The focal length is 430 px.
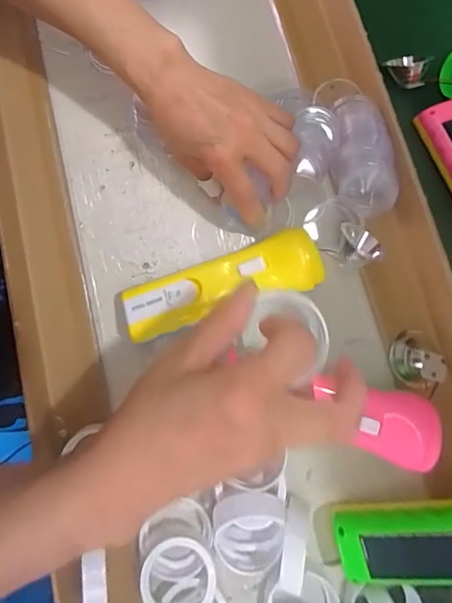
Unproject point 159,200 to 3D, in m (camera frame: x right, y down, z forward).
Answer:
(-0.062, -0.097, 0.371)

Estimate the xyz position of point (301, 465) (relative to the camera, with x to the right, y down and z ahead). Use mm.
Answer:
(55, 114, 408)

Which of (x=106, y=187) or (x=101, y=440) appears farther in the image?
(x=106, y=187)

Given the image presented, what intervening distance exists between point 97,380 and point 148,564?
13.0 cm

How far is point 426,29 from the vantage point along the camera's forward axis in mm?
489

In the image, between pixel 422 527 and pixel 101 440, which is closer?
pixel 101 440

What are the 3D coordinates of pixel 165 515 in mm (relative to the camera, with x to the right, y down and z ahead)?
(-52, 149, 397)

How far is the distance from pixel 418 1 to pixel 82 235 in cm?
48.5

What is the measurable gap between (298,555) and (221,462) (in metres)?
0.166

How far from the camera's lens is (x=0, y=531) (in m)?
0.249

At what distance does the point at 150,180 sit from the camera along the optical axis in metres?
0.368

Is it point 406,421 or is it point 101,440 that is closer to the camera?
point 101,440

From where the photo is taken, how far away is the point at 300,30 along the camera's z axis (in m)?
0.386

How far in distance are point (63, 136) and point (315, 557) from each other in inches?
15.49

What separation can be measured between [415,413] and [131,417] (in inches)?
8.90

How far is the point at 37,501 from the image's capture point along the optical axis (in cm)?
24.3

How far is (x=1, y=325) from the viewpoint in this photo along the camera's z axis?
1.232ft

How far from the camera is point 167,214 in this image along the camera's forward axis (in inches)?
14.69

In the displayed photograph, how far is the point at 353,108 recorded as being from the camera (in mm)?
353

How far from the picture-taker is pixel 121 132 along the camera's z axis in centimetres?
36.0

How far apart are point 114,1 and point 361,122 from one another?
228 millimetres
